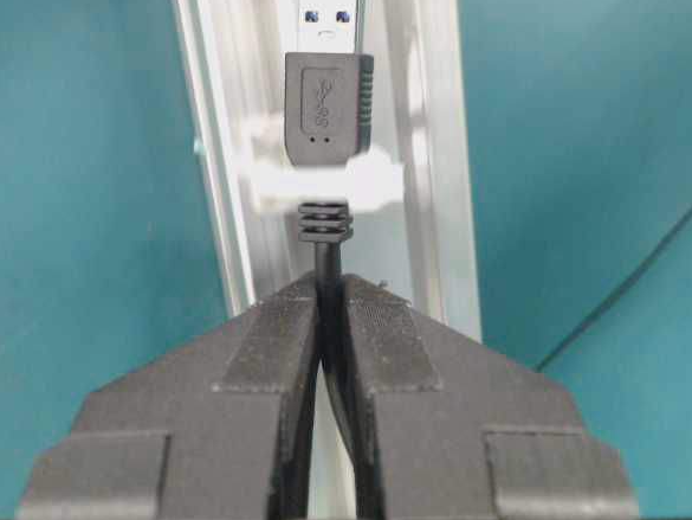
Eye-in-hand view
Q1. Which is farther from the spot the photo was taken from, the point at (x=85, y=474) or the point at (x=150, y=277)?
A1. the point at (x=150, y=277)

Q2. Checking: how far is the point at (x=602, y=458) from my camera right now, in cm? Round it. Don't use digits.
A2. seven centimetres

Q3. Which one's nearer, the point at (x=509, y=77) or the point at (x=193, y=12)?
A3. the point at (x=193, y=12)

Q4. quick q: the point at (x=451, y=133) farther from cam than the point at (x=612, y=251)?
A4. no

